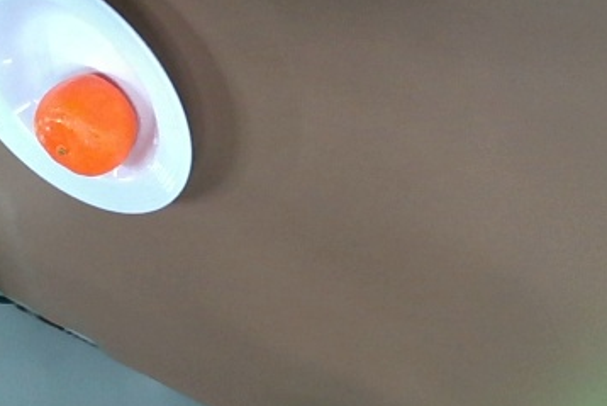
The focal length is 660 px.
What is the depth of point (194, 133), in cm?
48.8
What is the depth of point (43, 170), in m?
0.562
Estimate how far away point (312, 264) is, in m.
0.521
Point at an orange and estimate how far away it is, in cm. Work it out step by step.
Pixel: (87, 121)
Edges: (51, 89), (123, 161)
Size in the image = √((123 − 51)² + (161 − 89)²) = 102 px
Physical size ≈ 7.2 cm
Distance from the camera = focal length × physical size ÷ size in the image = 660 × 7.2 ÷ 102 = 46.6 cm
